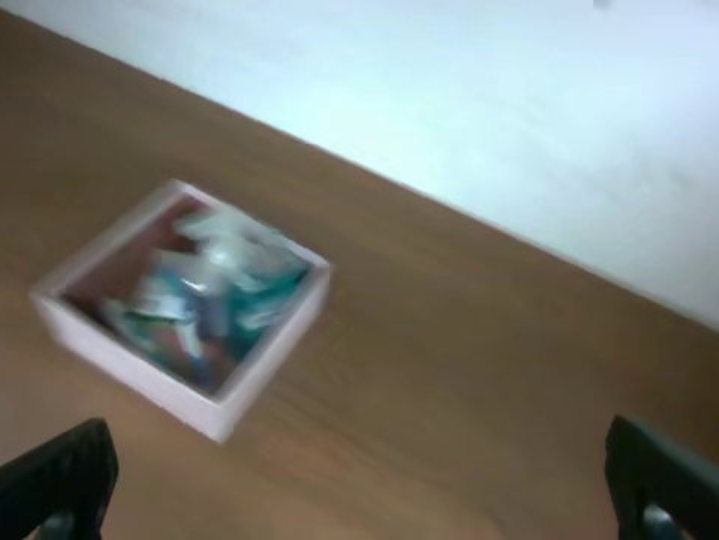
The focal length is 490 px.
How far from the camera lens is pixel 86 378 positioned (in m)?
0.478

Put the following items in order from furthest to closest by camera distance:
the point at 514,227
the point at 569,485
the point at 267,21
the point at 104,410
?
the point at 514,227
the point at 267,21
the point at 569,485
the point at 104,410

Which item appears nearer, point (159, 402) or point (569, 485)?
point (159, 402)

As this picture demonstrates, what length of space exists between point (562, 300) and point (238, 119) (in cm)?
56.9

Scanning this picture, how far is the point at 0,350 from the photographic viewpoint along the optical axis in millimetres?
475

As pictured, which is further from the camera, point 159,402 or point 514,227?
point 514,227

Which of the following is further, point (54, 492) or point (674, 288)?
point (674, 288)

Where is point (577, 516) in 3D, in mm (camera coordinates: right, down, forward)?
(224, 253, 501)

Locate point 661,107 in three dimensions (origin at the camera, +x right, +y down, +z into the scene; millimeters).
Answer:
(349, -188, 564)

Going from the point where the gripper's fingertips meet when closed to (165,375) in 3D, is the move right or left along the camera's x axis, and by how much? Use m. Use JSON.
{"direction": "left", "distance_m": 0.163}

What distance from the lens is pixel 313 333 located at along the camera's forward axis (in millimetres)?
567

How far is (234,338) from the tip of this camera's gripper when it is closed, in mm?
417

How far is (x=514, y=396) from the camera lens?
0.574 meters

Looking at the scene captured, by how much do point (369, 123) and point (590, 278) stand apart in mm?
404

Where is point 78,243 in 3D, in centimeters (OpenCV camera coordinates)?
(-33.7, -3.2, 57.2)

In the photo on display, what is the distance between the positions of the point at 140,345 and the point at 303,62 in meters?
0.449

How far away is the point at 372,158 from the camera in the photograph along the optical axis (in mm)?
758

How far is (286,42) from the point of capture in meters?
0.683

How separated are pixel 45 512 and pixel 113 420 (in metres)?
0.441

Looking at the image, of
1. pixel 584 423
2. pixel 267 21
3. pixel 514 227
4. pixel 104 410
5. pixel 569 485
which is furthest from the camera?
pixel 514 227

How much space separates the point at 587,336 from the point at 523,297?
0.097 meters

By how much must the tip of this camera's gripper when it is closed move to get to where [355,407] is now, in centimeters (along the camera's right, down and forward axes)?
(-0.2, 11.3, 42.8)

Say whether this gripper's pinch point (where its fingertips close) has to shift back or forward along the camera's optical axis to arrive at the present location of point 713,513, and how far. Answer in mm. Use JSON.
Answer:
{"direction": "back", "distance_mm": 27}

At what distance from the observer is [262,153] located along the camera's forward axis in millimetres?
744

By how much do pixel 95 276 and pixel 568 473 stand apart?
21.03 inches

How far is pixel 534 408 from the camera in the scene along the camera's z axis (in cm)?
56.9

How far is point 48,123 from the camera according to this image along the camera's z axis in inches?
26.91
